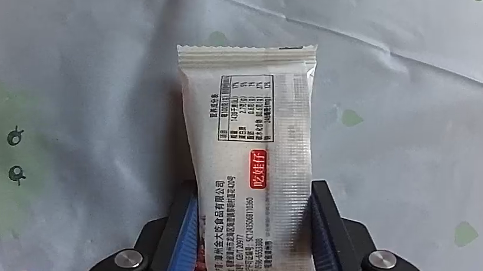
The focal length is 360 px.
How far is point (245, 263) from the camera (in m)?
0.11
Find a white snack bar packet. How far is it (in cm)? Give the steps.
Position in the image: (247, 101)
Endpoints: (195, 175), (310, 174)
Apparent size = sqrt((310 - 195)**2 + (175 - 174)**2) = 115 px
Real size ~ 3.7 cm
Depth = focal length * real size / apparent size = 360 * 3.7 / 115 = 11.6 cm
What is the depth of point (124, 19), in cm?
14.1
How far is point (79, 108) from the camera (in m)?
0.13
